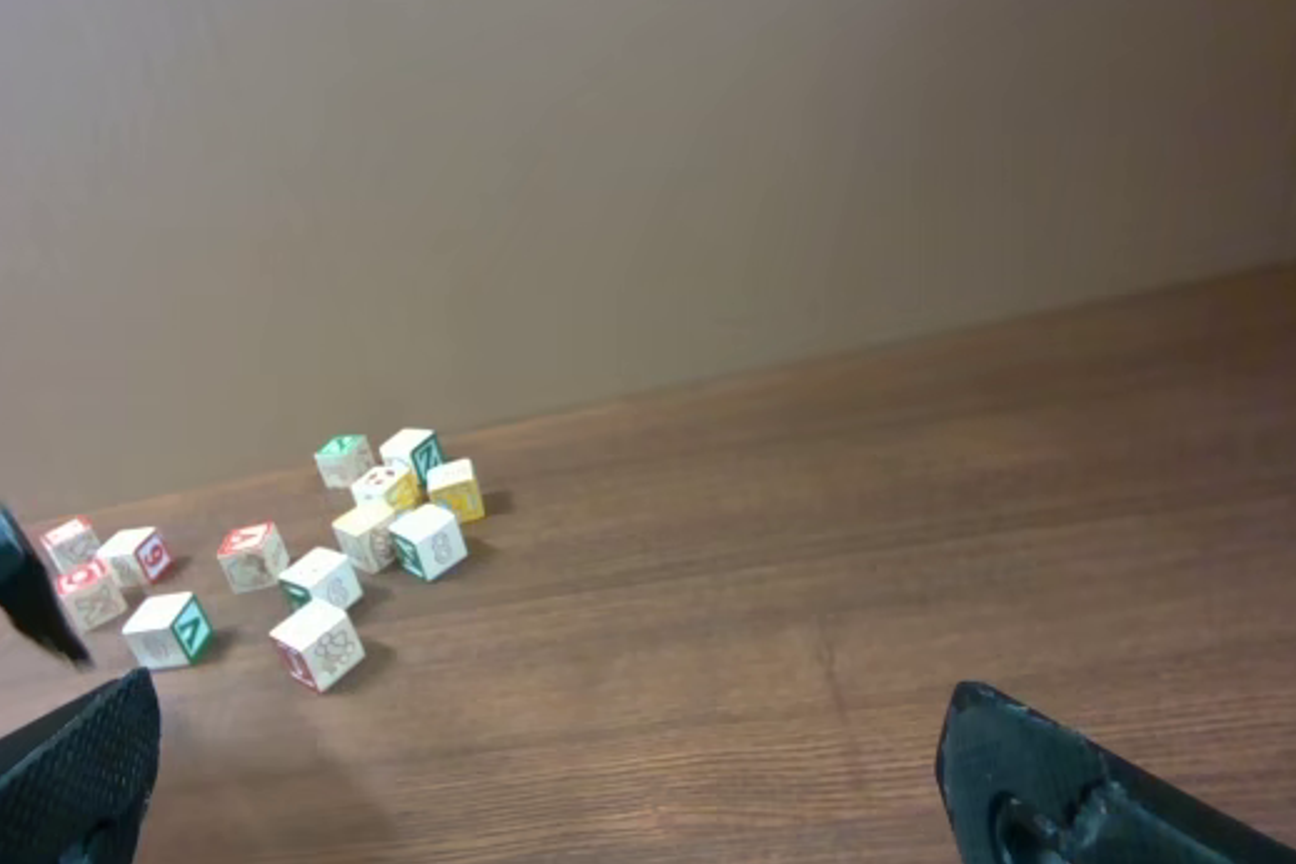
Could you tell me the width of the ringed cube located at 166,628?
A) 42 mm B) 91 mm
A
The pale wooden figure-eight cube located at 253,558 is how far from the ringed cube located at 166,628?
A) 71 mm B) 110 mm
A
